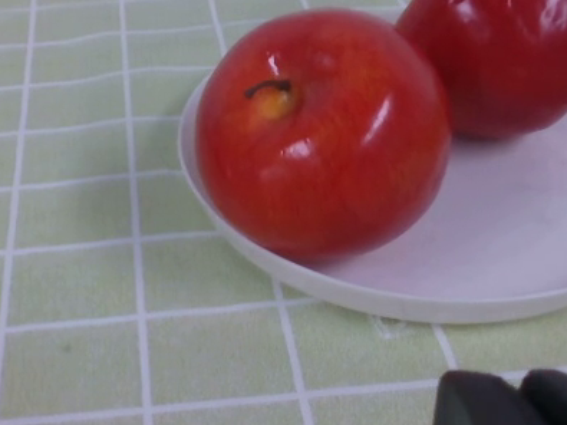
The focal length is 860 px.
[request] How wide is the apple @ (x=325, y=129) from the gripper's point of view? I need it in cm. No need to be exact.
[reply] 8cm.
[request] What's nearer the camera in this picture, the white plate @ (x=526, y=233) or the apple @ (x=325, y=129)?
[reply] The apple.
